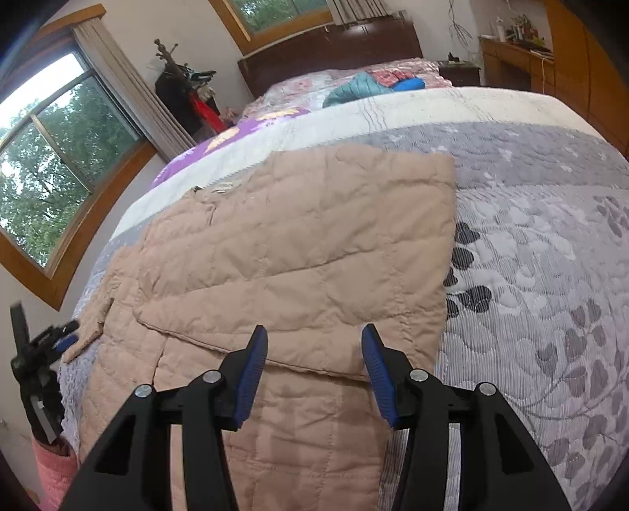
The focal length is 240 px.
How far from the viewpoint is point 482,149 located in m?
0.212

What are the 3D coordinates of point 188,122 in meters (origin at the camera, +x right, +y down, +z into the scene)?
(-1.154, -1.334, 1.688)

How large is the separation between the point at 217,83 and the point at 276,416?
3009 mm

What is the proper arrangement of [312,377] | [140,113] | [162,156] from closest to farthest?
[312,377], [140,113], [162,156]

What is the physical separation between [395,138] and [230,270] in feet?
0.868

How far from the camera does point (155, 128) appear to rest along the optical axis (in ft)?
4.503

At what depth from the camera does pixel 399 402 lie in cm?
6.7

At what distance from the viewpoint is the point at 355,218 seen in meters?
0.211

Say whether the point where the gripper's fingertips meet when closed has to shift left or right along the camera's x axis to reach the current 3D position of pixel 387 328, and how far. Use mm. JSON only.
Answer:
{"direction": "right", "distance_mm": 44}

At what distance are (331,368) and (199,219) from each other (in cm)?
29.3

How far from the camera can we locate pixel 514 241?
14.8 centimetres

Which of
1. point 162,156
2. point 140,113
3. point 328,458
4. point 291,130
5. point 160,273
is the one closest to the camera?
point 328,458

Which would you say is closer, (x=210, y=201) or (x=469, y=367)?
(x=469, y=367)

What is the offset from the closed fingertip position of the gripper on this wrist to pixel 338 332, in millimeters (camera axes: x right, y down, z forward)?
(14, 7, 30)

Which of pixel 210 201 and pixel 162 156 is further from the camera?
pixel 162 156

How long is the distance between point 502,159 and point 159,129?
7.033 feet

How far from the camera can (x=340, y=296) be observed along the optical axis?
17.1 centimetres

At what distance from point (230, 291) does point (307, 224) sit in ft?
0.317

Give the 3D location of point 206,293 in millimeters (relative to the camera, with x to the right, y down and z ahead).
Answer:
(-108, 24, 222)

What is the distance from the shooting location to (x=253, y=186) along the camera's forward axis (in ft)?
1.033

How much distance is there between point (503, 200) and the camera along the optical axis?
0.558 ft

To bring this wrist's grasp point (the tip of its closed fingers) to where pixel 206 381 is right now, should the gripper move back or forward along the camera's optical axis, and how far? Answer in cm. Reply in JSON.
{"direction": "back", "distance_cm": 5.9}

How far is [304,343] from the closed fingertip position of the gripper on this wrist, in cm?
3.9

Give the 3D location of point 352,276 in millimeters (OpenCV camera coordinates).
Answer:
(27, 5, 177)

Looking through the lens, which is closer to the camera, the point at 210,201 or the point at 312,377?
the point at 312,377

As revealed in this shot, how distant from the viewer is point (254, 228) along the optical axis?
0.850 feet

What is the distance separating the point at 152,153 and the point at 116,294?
182.4 cm
